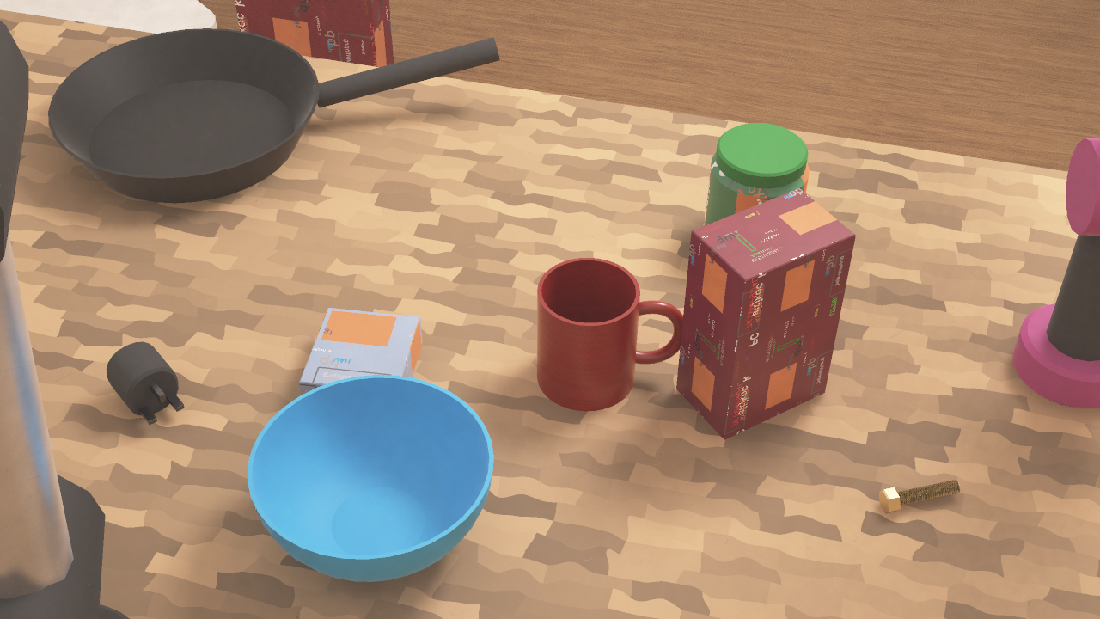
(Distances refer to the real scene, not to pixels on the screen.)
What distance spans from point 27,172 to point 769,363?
2.285 ft

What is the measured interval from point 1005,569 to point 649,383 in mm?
288

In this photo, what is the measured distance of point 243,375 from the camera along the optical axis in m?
1.084

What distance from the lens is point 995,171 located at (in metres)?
1.285

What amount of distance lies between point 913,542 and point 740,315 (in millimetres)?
197

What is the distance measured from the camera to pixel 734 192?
1.136m

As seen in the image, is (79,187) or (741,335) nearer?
(741,335)

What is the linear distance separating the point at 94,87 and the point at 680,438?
0.666 m

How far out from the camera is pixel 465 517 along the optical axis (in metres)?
0.897

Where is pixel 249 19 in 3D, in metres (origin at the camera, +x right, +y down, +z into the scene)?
(-0.550, -0.531, 2.600)

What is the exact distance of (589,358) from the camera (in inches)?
40.27

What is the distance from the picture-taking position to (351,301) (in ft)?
3.766

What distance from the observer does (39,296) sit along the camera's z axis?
1.149m

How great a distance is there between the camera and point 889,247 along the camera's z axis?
1.204 meters

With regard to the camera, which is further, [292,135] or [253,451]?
[292,135]

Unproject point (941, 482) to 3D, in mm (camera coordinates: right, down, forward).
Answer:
(275, 122, 997)

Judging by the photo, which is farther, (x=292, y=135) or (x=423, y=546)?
(x=292, y=135)
